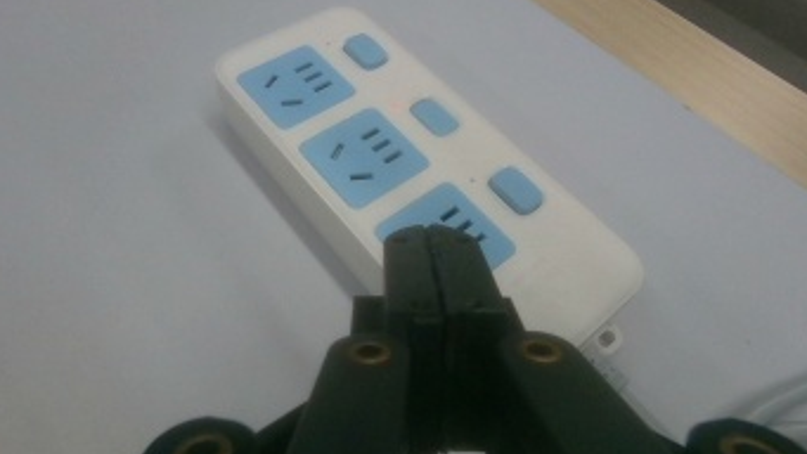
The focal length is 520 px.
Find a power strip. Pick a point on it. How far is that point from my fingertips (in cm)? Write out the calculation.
Where the fingertips would meet: pixel (420, 263), depth ≈ 11.2 cm
Power strip: pixel (353, 152), depth ≈ 18.4 cm
Forward = object depth − fingertip depth = 18.4 − 11.2 = 7.2 cm
Right of the fingertips ≈ -1.8 cm
Down from the fingertips ≈ -3.5 cm
Straight-line distance = √(forward² + right² + down²) = √(7.2² + (-1.8)² + (-3.5)²) = 8.2 cm
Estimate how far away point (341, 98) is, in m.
0.197
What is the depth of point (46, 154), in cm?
20.9
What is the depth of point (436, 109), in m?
0.197
